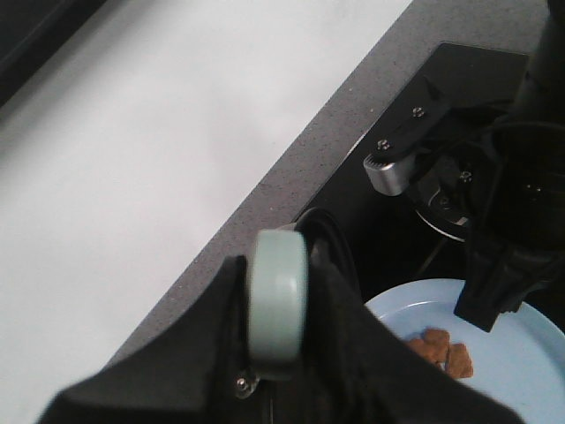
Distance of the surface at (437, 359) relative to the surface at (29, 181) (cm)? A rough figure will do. Just about 41 cm.
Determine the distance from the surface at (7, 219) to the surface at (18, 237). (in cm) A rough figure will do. That's roughly 2 cm.
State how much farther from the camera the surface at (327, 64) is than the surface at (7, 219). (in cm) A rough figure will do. 19 cm, approximately.
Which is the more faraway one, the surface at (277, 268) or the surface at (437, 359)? The surface at (437, 359), by depth.
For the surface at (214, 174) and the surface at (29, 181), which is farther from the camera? Probably the surface at (214, 174).
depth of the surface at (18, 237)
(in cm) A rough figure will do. Looks like 44 cm.
